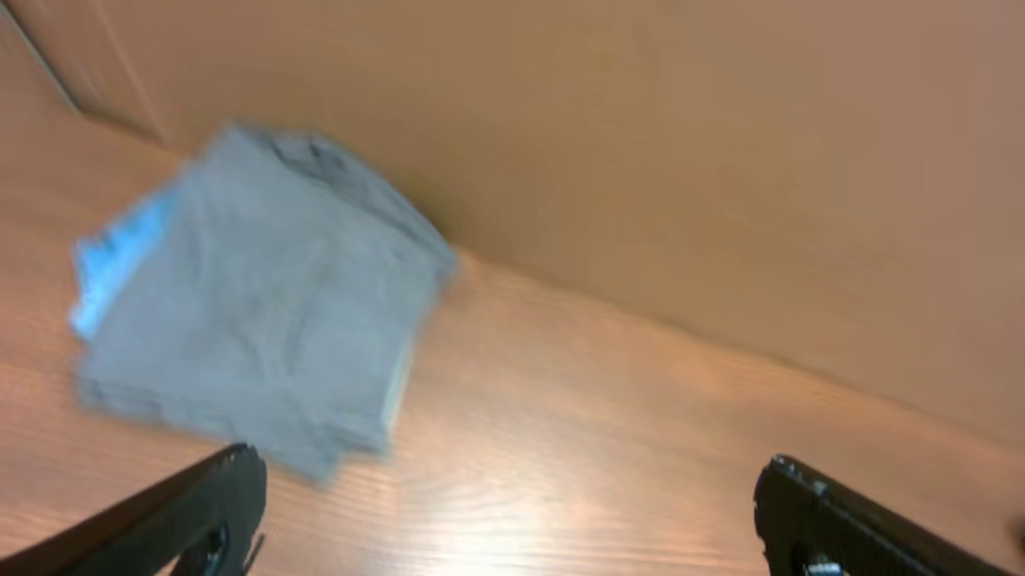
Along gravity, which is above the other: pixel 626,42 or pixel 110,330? pixel 626,42
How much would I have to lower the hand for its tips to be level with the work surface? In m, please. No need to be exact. 0.43
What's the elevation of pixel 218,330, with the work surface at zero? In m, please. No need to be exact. 0.06
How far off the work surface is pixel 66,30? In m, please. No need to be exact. 0.12
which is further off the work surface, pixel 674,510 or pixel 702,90 pixel 702,90
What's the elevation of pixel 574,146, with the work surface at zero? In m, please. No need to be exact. 0.23
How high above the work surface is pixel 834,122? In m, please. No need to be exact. 0.34
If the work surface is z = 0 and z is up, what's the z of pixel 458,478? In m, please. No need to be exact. 0.00
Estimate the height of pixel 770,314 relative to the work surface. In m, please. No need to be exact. 0.10
